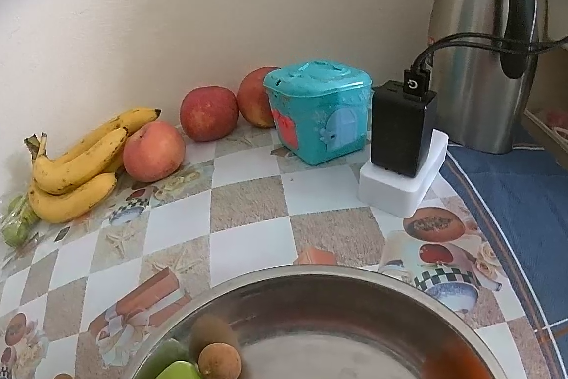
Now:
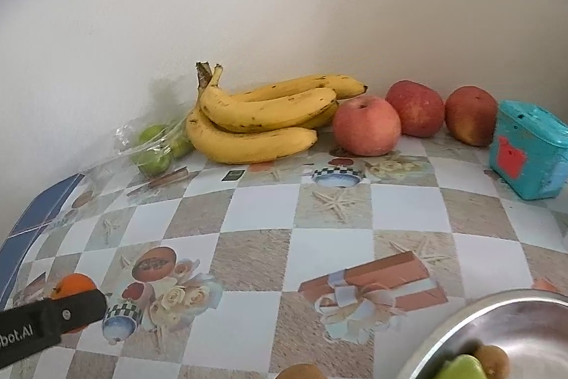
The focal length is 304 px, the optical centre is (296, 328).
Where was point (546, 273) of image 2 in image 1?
[320, 239]
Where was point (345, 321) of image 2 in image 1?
[114, 348]
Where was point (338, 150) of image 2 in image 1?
[137, 183]
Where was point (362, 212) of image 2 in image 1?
[137, 242]
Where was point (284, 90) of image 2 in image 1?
[88, 143]
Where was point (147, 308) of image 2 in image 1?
[13, 367]
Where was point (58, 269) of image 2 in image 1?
out of view
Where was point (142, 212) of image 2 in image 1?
[9, 285]
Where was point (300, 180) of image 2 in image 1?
[101, 225]
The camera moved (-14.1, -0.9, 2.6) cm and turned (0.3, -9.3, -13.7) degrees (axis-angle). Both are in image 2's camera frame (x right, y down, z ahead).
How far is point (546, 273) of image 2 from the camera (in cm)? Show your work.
Same point in image 1: (320, 239)
Lens distortion: too large to triangulate
Depth ≈ 18.8 cm
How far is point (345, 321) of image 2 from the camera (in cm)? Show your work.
Same point in image 1: (114, 348)
Lens distortion: too large to triangulate
Depth ≈ 20.2 cm
